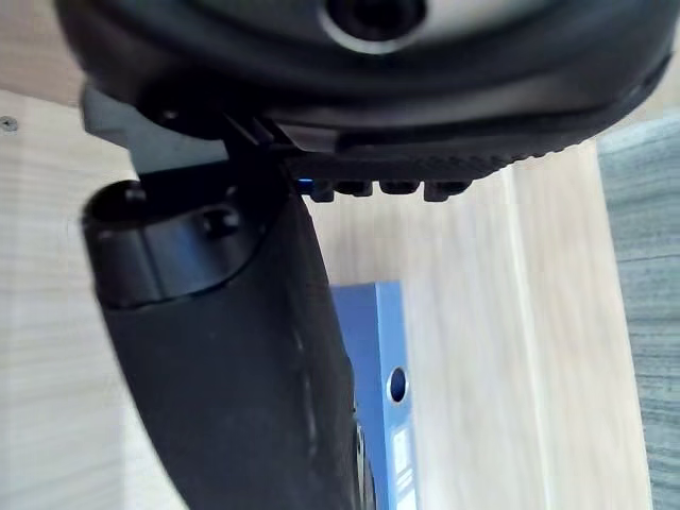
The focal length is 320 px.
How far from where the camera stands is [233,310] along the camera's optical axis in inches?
2.13

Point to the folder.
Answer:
(388,372)

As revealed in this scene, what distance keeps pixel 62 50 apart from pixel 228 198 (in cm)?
27.2

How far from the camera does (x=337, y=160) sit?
0.215 feet

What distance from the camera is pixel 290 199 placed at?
6.5cm

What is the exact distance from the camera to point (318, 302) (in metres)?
0.07

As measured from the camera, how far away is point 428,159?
2.50 inches

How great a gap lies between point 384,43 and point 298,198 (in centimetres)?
3.5

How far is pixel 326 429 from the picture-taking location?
0.225ft

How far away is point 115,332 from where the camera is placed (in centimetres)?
5.5

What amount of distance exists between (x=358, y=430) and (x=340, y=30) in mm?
93

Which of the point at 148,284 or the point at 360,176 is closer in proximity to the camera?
the point at 148,284

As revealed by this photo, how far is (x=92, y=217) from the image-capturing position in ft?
0.17

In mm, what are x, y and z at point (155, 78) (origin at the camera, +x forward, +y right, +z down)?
(50, -30, -29)

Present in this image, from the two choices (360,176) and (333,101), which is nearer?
(333,101)

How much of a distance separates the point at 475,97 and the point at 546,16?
0.040 ft

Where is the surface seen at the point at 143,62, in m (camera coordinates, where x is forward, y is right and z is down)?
(0.048, -0.031, -0.030)
